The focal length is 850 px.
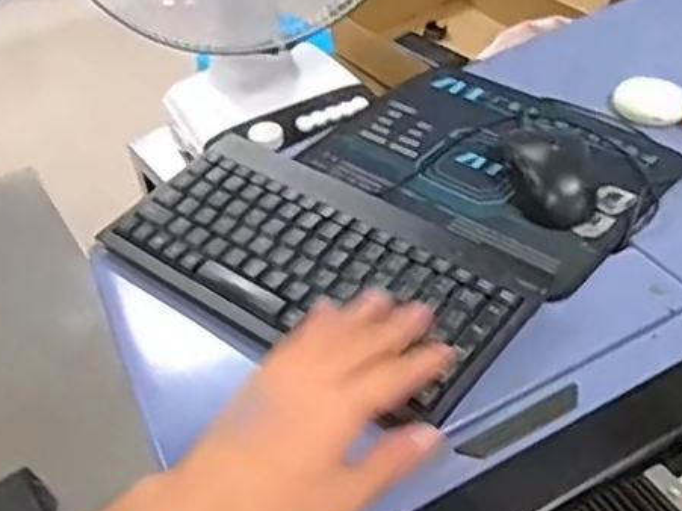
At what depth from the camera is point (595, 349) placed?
532 mm

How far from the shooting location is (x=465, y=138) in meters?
0.700

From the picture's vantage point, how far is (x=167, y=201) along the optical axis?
63.1 centimetres

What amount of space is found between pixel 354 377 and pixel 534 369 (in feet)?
0.493

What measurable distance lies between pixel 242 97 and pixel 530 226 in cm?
67.6

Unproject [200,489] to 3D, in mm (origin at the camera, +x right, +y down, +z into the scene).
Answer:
(-65, 109, 392)

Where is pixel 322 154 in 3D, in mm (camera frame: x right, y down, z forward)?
(-15, -84, 710)

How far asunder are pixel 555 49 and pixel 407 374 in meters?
0.462

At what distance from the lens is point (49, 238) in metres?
1.036

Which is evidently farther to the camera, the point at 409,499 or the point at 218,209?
the point at 218,209

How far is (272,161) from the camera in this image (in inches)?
25.76

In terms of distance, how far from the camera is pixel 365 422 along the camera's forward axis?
41.5cm

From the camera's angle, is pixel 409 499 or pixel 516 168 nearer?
pixel 409 499

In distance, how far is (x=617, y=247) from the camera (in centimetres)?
60.0

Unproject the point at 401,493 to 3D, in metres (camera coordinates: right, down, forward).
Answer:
(0.033, 0.130, 0.465)

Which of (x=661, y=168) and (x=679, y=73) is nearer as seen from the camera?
(x=661, y=168)

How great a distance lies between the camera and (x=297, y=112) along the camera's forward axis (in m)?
1.139

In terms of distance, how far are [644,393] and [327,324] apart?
19.6cm

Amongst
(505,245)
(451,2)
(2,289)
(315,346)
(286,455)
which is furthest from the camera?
(451,2)

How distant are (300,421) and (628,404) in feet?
0.706

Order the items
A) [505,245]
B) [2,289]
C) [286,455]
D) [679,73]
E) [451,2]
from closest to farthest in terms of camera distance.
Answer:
[286,455], [505,245], [679,73], [2,289], [451,2]

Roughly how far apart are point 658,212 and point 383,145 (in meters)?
0.223

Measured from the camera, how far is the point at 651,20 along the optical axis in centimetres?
81.4
